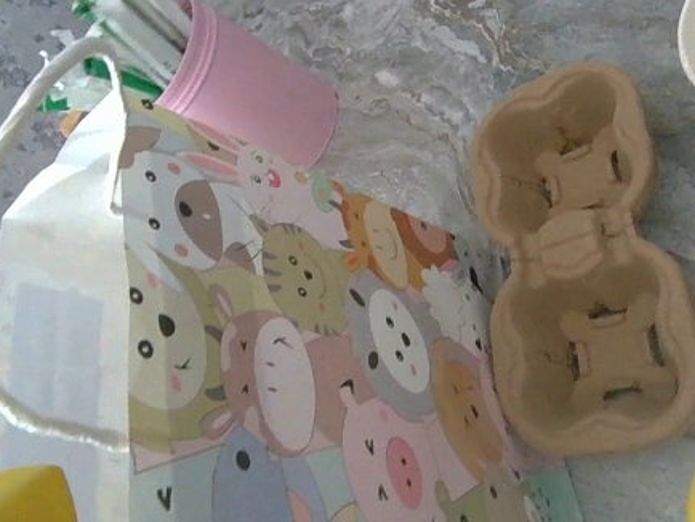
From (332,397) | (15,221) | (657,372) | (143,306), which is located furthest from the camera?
(657,372)

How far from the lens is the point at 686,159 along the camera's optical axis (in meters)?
0.348

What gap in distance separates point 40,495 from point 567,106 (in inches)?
13.77

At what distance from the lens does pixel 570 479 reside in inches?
13.58

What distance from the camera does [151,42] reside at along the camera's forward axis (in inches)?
17.67

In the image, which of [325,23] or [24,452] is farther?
[325,23]

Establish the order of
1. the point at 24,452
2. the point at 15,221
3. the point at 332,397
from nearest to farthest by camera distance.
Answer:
the point at 332,397 < the point at 24,452 < the point at 15,221

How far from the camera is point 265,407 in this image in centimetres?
21.0

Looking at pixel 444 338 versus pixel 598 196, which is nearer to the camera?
pixel 444 338

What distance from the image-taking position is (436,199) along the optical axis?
0.470 meters

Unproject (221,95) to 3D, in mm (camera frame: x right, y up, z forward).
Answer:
(-99, 131, 499)

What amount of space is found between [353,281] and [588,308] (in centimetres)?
15.3

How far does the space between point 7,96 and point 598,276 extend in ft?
2.478

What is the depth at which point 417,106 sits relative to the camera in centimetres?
50.9

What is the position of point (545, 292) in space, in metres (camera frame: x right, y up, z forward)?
(0.111, -0.017, 0.345)

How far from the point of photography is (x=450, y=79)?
1.613ft

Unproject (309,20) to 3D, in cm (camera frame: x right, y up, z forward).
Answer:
(-3.9, 25.2, 65.2)

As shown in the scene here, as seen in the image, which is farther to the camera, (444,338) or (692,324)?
(444,338)

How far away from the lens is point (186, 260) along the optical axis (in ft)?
0.708

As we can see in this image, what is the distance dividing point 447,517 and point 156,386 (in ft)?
0.446

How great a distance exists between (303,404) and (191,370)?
4.7 centimetres

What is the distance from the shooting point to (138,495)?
0.536 feet

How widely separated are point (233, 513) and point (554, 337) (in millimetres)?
230
